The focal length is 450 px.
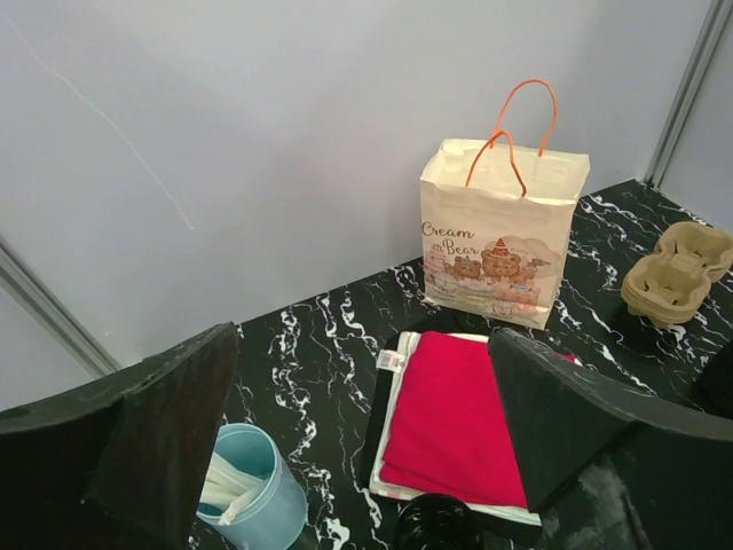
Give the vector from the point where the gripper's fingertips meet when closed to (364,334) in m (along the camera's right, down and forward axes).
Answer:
(-0.004, 0.077, 0.638)

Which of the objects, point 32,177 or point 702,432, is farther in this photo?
point 32,177

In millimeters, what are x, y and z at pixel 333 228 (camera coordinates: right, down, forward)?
(-60, -88, 778)

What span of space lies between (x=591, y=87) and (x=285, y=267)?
2.085ft

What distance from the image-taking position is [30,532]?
6.3 centimetres

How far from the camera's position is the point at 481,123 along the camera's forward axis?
0.75 meters

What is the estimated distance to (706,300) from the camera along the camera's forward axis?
74.9cm

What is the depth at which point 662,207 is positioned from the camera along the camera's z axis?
0.93 m

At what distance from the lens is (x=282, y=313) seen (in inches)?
33.30

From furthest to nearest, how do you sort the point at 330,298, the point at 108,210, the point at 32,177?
the point at 330,298
the point at 108,210
the point at 32,177

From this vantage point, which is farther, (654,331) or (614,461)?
(654,331)

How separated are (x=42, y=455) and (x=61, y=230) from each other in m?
0.66

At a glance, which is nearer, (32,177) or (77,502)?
(77,502)

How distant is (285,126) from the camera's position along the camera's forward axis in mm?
626

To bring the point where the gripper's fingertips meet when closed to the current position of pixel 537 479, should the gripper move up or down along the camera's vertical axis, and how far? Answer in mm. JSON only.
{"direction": "down", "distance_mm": 30}

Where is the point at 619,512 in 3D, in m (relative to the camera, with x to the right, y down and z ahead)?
(0.042, 0.039, 0.074)

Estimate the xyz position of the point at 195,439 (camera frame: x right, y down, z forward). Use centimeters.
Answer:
(-4.5, 4.2, 11.6)

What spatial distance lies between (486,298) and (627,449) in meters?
0.69

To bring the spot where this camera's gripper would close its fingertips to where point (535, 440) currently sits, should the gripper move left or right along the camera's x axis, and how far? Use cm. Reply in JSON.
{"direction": "right", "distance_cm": 4.4}

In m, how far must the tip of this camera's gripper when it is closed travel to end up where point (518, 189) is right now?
0.49

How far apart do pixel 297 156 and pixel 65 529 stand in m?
0.64

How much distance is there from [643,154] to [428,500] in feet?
2.96

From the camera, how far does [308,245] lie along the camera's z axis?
78.1 cm

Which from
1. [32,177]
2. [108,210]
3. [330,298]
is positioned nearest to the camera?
[32,177]

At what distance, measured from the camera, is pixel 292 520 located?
553mm

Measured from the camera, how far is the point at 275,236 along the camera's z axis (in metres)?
0.74

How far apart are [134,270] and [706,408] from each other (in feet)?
2.82
